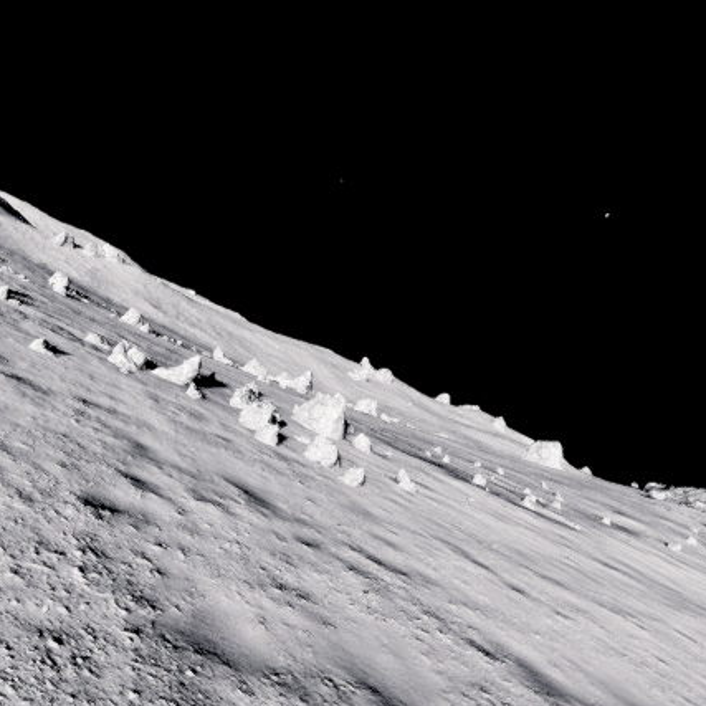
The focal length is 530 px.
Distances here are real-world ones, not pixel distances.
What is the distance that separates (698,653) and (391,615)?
24.4 ft

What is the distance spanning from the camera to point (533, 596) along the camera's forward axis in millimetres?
9398

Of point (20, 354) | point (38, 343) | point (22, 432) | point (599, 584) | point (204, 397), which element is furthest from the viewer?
point (204, 397)

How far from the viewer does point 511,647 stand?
6.96 meters

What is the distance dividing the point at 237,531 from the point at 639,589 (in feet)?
36.2

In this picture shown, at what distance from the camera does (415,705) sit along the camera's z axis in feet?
15.6

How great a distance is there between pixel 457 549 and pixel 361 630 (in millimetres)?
4885

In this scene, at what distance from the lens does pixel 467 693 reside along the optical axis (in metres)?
5.38

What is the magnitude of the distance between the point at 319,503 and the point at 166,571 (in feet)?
14.8

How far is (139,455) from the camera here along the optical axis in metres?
7.52

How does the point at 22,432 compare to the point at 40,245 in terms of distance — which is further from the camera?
the point at 40,245

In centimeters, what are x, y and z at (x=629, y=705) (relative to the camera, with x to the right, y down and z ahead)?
(318, 414, 692)

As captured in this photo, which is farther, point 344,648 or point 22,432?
point 22,432

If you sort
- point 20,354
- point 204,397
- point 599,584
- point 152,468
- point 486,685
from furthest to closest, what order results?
point 204,397 → point 599,584 → point 20,354 → point 152,468 → point 486,685

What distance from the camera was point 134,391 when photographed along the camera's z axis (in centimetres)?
1136

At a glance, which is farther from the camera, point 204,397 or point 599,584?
point 204,397

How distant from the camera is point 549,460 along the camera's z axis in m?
48.0

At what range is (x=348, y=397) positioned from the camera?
7891 cm

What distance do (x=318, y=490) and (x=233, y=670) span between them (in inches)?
235

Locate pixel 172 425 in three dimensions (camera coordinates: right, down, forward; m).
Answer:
(-3.53, 1.41, 9.96)

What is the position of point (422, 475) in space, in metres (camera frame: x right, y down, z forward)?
(1.86, 3.49, 15.72)

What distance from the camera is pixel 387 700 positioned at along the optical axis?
463 cm

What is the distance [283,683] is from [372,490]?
7602 millimetres
